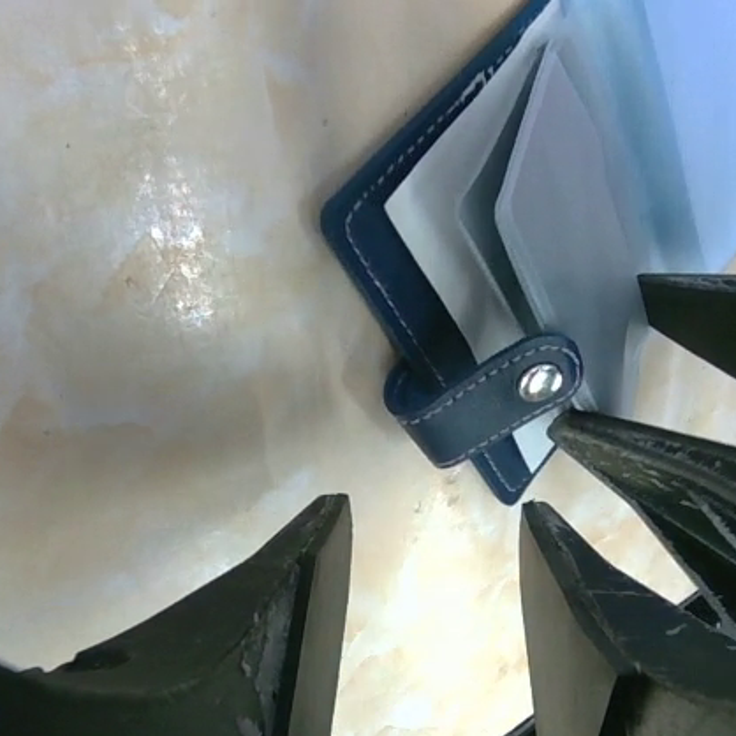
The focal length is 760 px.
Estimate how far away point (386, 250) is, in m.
0.149
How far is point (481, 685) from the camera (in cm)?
23.9
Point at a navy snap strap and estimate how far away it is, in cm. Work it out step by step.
Pixel: (456, 418)
Opposite edges: (399, 419), (578, 384)
Span in the image = sqrt((578 - 399)^2 + (419 - 384)^2) = 182 px
Actual span: about 3.8 cm
Depth = focal length * actual span / span in the image = 760 * 3.8 / 182 = 15.9 cm
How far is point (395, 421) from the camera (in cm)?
17.4
